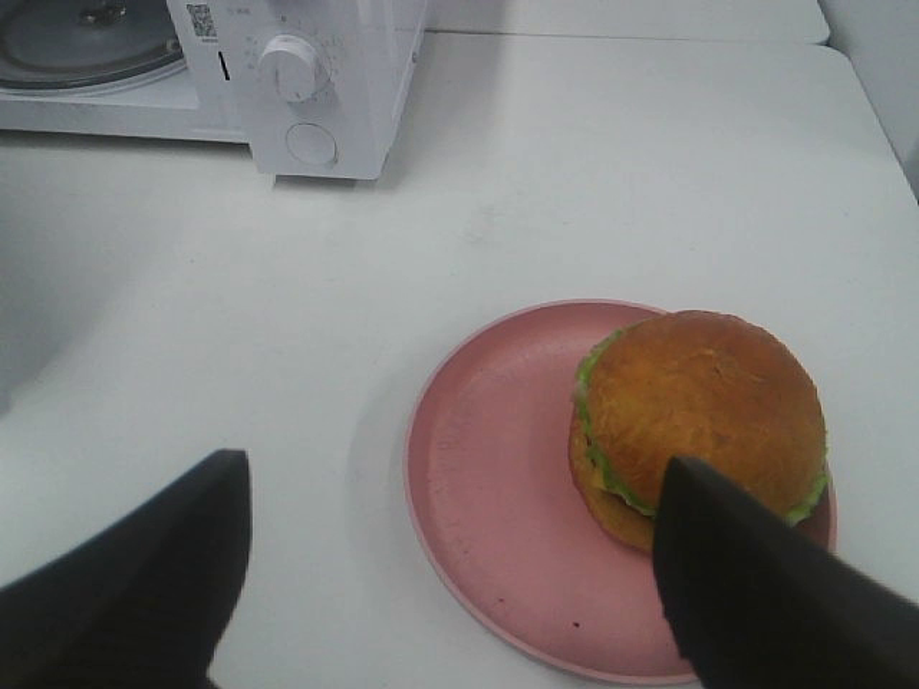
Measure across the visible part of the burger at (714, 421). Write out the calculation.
Actual span: about 11.8 cm
Opposite edges: (568, 451), (819, 401)
Apparent span = sqrt((819 - 568)^2 + (451 - 401)^2) = 256 px
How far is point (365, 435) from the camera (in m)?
0.396
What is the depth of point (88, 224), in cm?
51.6
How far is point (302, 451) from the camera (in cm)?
39.1
